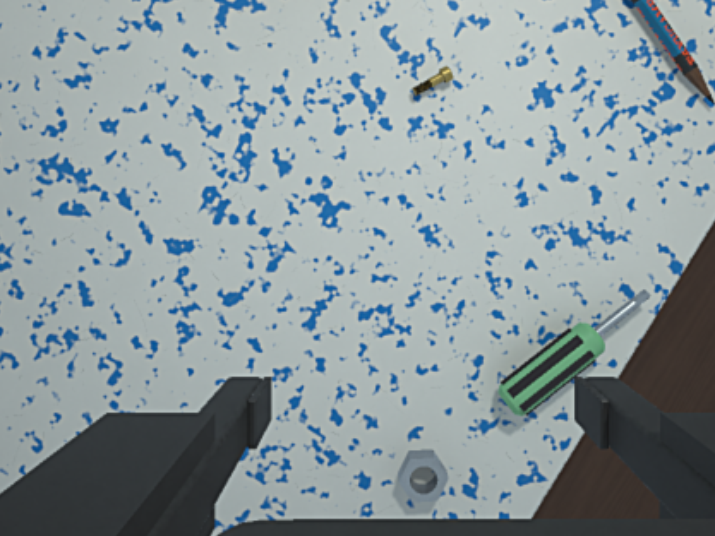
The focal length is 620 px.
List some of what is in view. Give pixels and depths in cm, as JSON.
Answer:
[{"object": "bolt", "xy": [434, 81], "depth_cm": 36.1}, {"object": "pencil", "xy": [650, 14], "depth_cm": 35.3}, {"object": "nut", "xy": [427, 488], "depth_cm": 38.2}, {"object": "screwdriver", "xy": [561, 362], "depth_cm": 35.9}]

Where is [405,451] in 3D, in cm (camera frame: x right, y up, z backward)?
(3.0, -11.1, -38.8)

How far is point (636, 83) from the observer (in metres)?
0.365

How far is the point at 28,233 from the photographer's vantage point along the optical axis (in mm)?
382

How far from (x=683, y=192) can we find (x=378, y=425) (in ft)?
0.772

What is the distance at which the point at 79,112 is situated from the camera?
37.5cm

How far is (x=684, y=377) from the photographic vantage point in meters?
1.335

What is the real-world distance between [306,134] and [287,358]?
13.7 centimetres

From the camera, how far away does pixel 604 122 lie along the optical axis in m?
0.368

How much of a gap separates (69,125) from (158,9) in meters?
0.088

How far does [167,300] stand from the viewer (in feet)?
1.259

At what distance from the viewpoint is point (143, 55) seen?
14.62 inches

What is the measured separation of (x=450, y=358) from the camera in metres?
0.383

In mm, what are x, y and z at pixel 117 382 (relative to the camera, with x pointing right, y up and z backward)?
(-144, -69, -389)
